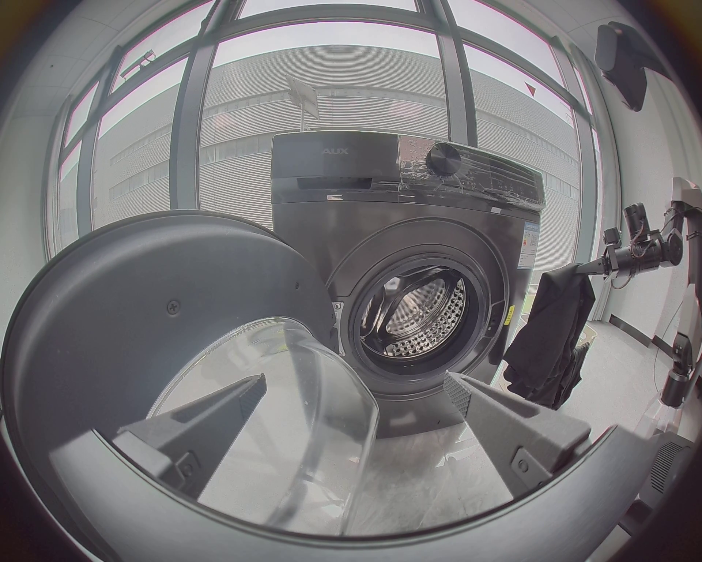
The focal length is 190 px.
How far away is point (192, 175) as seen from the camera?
0.765 meters

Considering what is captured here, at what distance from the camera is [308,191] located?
29.3 centimetres

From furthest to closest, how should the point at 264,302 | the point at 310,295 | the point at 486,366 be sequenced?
the point at 486,366, the point at 310,295, the point at 264,302

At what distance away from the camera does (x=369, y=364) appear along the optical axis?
16.53 inches

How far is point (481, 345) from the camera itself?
1.390 feet

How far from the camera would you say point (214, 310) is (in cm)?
12.1

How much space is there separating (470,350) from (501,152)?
43.18 inches

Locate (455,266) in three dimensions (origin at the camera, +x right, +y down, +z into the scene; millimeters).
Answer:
(209, -29, 349)

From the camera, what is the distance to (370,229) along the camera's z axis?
31.9cm

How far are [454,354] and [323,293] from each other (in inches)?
15.25

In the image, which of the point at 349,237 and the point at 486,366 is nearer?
the point at 349,237

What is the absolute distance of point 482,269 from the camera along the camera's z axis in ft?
1.182

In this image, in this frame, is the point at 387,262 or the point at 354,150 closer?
the point at 354,150

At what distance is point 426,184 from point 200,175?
1.198 m

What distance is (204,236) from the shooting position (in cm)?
11.0

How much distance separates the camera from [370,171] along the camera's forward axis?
0.278 metres

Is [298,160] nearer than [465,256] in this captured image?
Yes

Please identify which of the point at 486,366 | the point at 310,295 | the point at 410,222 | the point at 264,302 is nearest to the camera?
the point at 264,302

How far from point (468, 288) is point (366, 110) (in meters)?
0.996

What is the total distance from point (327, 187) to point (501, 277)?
417mm

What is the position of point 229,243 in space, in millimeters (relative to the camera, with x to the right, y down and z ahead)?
(-93, -29, 130)

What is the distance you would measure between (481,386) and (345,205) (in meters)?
0.298

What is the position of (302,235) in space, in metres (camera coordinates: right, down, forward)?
(-0.083, -0.078, 0.316)
